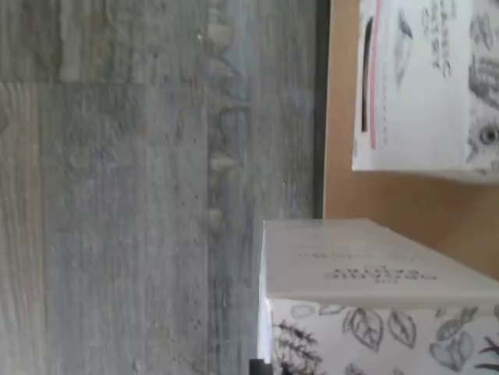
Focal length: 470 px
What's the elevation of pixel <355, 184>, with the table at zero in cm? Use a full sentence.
Relative to the table, the height of pixel <355, 184> is 0.0cm.
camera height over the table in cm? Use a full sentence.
The lens's height over the table is 35.2cm.
